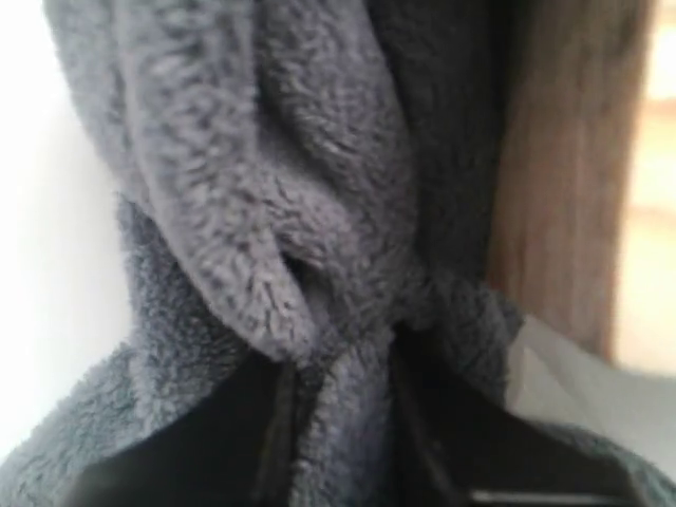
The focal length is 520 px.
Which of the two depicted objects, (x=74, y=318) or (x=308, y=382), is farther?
(x=74, y=318)

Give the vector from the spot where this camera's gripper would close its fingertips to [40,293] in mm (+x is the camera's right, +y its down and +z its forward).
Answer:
(-70, -17, 1)

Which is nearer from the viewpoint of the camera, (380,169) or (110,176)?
(380,169)

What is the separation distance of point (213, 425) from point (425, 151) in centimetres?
6.1

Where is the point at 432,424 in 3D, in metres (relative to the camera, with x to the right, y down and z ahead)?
(0.013, 0.026, 0.069)

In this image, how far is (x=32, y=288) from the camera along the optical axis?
121 mm

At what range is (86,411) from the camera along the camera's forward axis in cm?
11.6

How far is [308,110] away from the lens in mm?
90

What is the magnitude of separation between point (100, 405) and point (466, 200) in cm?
9.0

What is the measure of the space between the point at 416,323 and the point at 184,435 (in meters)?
0.054

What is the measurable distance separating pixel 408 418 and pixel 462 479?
0.020 m

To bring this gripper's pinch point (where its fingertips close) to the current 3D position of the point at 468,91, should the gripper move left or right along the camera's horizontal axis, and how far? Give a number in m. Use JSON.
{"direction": "right", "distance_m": 0.023}

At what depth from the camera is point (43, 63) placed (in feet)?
0.387

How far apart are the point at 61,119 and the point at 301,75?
2.50 inches

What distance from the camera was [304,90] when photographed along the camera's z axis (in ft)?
0.290

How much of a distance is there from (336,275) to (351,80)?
35mm

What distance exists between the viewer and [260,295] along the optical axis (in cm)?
9.0

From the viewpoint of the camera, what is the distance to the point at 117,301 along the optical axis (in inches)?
4.65

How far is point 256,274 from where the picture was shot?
0.291ft

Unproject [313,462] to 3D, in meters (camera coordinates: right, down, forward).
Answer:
(-0.004, 0.042, 0.094)

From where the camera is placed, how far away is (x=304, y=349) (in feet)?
0.311

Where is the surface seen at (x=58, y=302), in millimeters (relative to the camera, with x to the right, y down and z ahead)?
(-64, 17, 120)

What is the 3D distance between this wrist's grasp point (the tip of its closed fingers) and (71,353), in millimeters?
62
